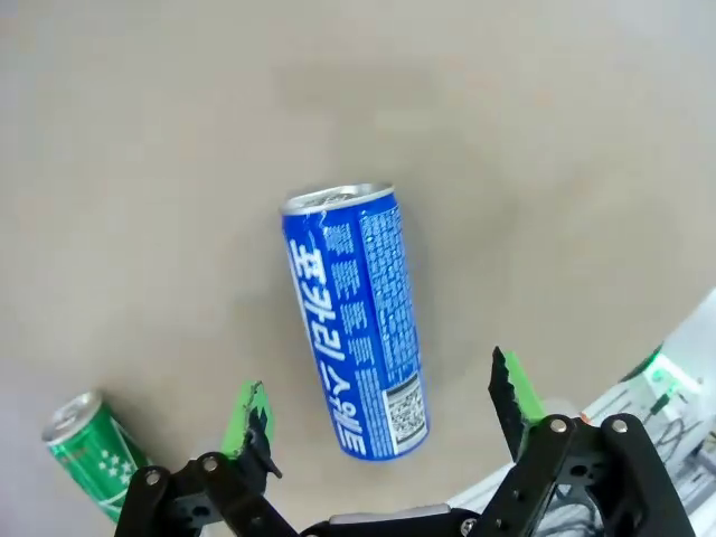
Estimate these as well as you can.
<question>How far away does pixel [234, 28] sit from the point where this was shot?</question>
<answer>About 6.6 in from the camera.</answer>
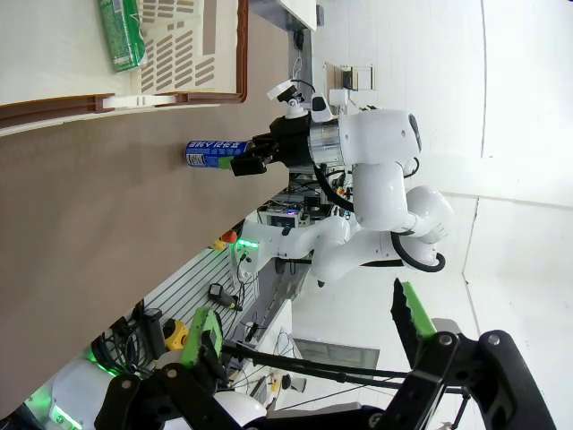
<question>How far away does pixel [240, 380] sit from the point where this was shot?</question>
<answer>About 42.4 in from the camera.</answer>
